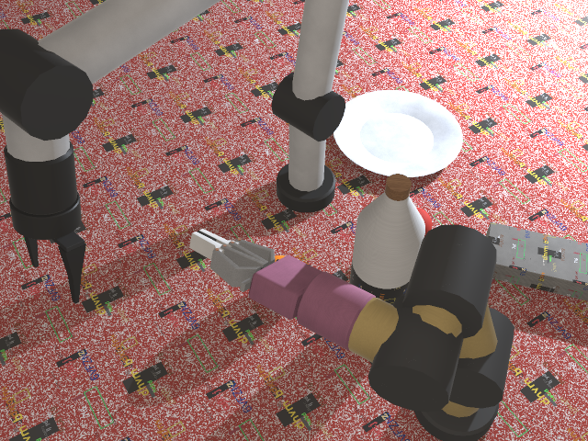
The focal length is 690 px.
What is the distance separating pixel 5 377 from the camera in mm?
987

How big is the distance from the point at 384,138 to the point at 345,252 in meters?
0.29

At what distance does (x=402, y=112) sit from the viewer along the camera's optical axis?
136.3cm

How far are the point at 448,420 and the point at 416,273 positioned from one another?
274mm

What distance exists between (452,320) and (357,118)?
68.9cm

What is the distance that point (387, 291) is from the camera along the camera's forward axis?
90.5cm

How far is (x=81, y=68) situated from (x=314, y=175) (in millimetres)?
534

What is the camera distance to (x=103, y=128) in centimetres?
132.7

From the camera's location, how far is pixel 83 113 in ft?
2.29

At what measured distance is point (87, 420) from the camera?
945 millimetres

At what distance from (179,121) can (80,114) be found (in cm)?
65.3

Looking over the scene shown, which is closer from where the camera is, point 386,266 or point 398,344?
point 398,344

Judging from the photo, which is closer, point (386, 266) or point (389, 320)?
point (389, 320)

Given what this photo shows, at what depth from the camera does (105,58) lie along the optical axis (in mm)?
695

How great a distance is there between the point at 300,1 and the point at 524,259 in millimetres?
871

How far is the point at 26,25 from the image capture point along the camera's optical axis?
60.70 inches

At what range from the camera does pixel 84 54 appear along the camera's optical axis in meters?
0.68

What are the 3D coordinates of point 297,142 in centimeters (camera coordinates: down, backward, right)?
(-12.4, -110.0, 0.6)

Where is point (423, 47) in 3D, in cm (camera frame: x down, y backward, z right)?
(-38.5, -151.6, 28.7)

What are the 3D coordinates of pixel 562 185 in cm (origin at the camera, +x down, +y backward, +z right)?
(-6.5, -124.4, 49.6)
